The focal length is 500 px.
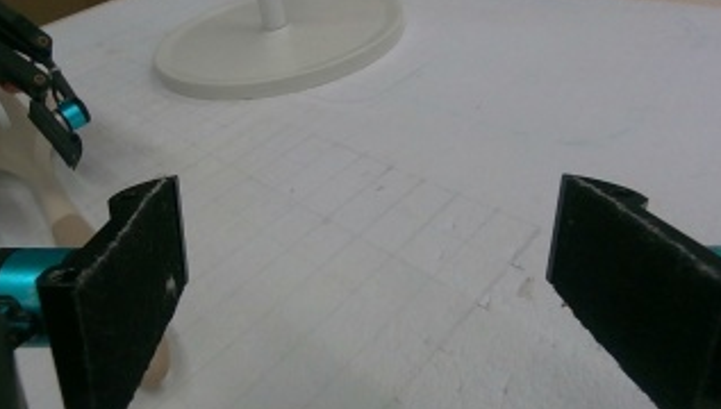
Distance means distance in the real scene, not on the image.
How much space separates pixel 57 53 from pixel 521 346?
502 mm

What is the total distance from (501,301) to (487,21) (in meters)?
0.265

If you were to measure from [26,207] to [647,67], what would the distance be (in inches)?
14.40

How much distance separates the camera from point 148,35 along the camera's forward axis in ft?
1.537

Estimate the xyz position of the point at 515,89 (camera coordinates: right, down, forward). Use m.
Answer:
(0.090, -0.067, 0.296)

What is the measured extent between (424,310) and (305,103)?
0.582 feet

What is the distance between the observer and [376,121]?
0.945 ft

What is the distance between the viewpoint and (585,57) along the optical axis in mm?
315

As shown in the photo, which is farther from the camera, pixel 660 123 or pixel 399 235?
pixel 660 123

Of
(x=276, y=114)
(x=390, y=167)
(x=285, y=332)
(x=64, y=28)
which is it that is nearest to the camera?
(x=285, y=332)

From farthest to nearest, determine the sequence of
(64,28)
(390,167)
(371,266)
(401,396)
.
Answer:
(64,28)
(390,167)
(371,266)
(401,396)

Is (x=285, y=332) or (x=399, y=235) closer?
(x=285, y=332)

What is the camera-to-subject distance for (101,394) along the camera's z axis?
2.55 inches

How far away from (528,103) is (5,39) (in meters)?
0.284

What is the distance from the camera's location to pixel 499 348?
169 mm

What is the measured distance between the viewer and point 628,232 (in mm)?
83

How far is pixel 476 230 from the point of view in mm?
211

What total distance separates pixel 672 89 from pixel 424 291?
19.0 cm

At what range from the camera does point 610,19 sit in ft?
1.155

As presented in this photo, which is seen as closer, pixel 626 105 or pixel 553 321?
pixel 553 321

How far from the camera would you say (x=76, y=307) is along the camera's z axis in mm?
60

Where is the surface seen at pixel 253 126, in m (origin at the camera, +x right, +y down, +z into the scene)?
(-0.067, -0.049, 0.301)

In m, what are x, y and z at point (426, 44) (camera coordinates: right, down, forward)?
(0.047, -0.117, 0.360)
